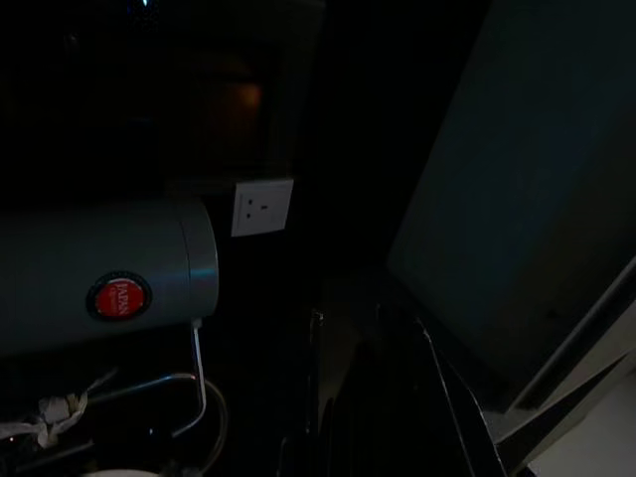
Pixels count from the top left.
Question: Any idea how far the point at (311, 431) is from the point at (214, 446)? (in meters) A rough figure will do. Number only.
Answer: 0.61

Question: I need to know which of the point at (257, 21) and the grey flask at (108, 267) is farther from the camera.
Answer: point at (257, 21)

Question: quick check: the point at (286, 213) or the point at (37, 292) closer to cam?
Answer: point at (37, 292)

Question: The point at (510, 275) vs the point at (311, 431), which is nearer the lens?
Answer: point at (311, 431)

